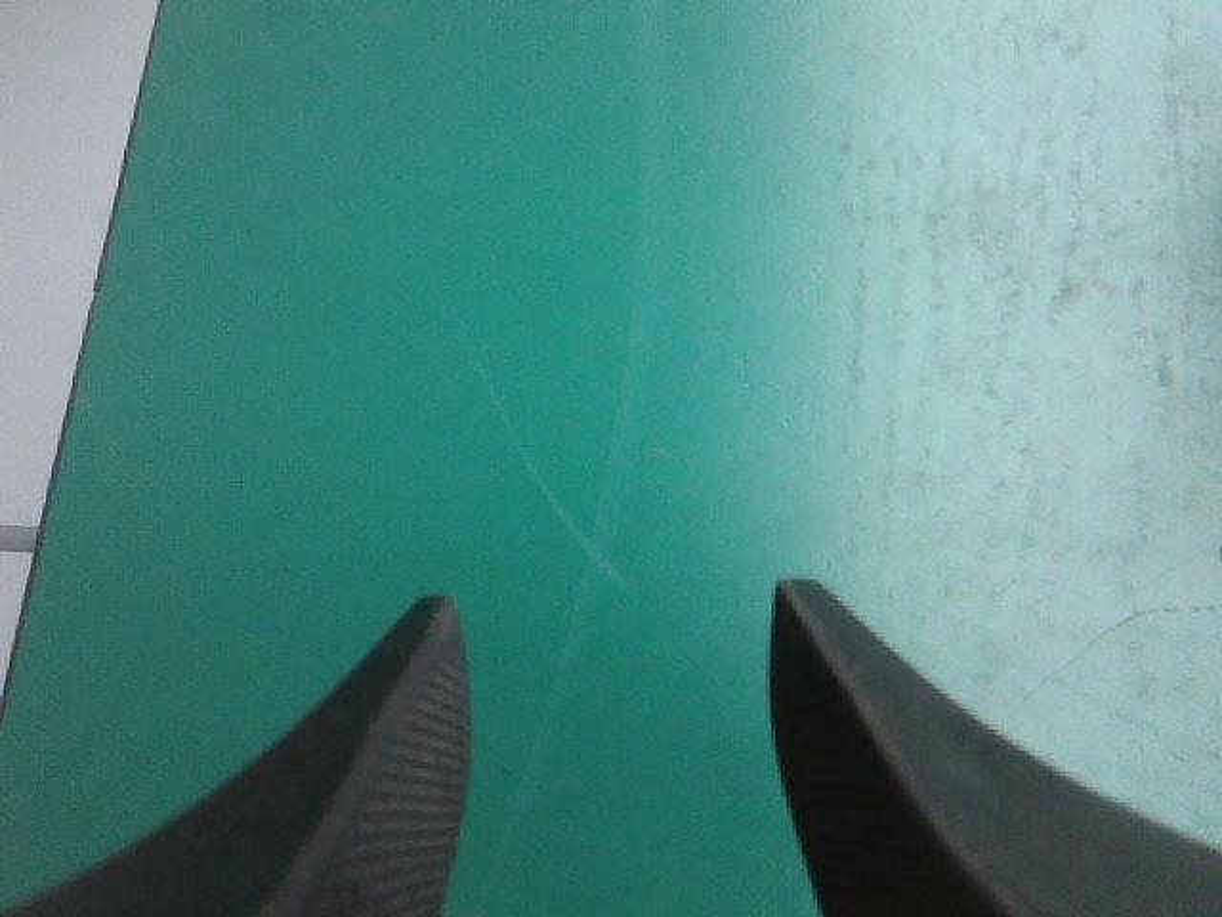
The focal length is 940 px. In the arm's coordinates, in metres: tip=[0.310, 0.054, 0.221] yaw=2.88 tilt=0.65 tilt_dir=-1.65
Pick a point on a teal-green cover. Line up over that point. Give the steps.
Teal-green cover: pixel (1012, 287)
Where the gripper would land: (691, 664)
Gap right in the picture ≈ 0.099 m
Gap up in the picture ≈ 0.103 m
Picture right, in the arm's axes = (cos(yaw), sin(yaw)) = (cos(2.88), sin(2.88)) = (-0.966, 0.259)
Picture up, in the arm's axes = (-sin(yaw), cos(yaw)) = (-0.259, -0.966)
Move = gap right * picture right + gap up * picture up = 0.099 * (-0.966, 0.259) + 0.103 * (-0.259, -0.966) = (-0.122, -0.074) m
Goal = tip + move = (0.310, 0.054) + (-0.122, -0.074) = (0.188, -0.020) m
Length of the move = sqrt((-0.122)^2 + (-0.074)^2) = 0.143 m
Lined up to begin with (within 0.02 m)? 0.143 >= 0.02, so no
